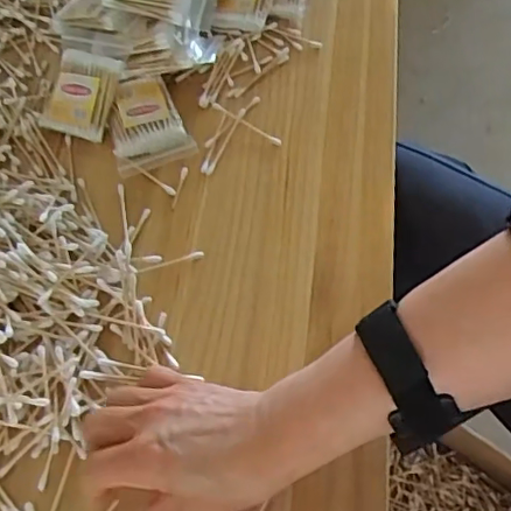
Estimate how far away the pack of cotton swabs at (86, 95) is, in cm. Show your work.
Endpoints: (94, 54), (70, 135)
Actual size ≈ 7.1 cm
Apparent size = √((94 - 70)² + (135 - 54)²) = 84 px
Focal length ≈ 650 px
Distance = focal length · actual size / apparent size = 650 · 7.1 / 84 = 54.9 cm
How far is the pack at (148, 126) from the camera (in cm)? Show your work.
Endpoints: (129, 80), (160, 165)
Actual size ≈ 7.7 cm
Apparent size = √((160 - 129)² + (165 - 80)²) = 90 px
Distance = focal length · actual size / apparent size = 650 · 7.7 / 90 = 55.6 cm
